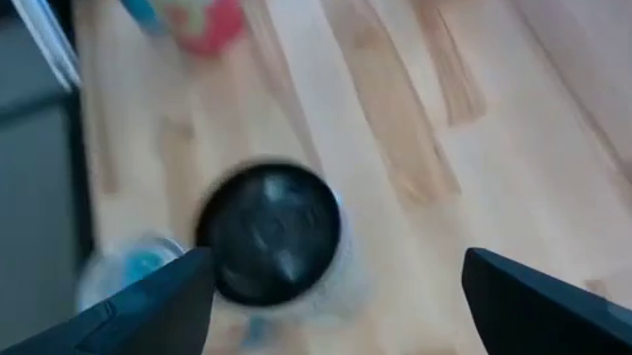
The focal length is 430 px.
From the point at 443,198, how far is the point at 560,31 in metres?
0.161

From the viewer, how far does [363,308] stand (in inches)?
11.18

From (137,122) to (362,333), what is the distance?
257 millimetres

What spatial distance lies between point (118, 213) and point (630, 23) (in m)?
0.417

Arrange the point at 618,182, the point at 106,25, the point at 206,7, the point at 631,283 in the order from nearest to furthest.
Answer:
1. the point at 631,283
2. the point at 618,182
3. the point at 206,7
4. the point at 106,25

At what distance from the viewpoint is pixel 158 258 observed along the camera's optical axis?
7.11 inches

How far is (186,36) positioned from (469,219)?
0.258 metres

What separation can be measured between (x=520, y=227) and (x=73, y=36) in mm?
438

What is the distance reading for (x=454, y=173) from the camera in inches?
12.06

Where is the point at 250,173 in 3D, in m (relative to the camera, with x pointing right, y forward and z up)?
(-0.024, 0.160, 0.001)

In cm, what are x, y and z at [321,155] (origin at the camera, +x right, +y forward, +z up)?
(0.4, 33.1, 1.7)

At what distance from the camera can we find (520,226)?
28.5 centimetres

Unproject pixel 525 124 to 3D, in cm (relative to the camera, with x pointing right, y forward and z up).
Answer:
(14.9, 31.0, 3.7)

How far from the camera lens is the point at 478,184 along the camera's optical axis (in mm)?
300

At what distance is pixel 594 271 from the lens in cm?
26.7

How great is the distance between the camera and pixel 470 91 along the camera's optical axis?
32.7 centimetres

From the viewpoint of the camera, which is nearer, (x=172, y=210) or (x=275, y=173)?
(x=275, y=173)

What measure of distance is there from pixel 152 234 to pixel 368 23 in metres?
0.246

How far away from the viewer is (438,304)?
0.907ft

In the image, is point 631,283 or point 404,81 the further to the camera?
point 404,81

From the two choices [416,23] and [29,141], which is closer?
[416,23]

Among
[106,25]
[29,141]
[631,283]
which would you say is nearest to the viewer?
[631,283]

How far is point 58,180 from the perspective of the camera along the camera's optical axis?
36.8 centimetres
